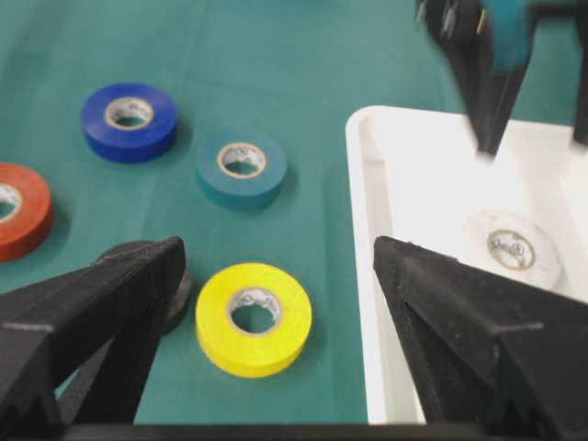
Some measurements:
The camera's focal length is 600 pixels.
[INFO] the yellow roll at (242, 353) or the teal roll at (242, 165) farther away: The teal roll
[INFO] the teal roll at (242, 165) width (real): 7 cm
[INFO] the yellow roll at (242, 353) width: 7 cm
